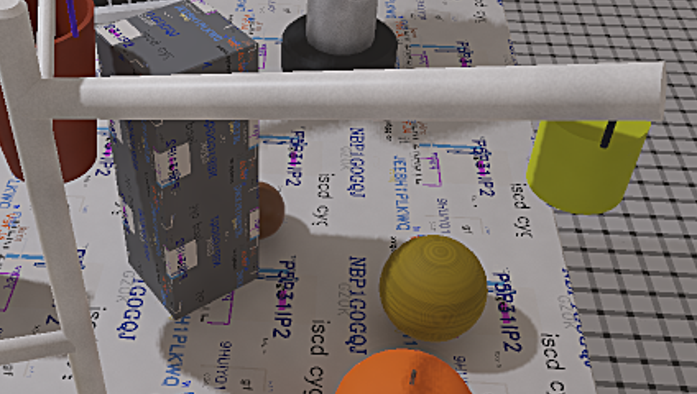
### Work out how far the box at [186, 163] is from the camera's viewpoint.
About 496 mm

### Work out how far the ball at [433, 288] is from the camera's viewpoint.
About 533 mm

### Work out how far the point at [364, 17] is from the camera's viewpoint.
About 743 mm

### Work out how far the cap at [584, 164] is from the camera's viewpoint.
About 217 mm

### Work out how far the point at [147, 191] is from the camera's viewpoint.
About 517 mm

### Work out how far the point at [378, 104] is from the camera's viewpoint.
About 220 mm

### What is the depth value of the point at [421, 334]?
About 548 mm

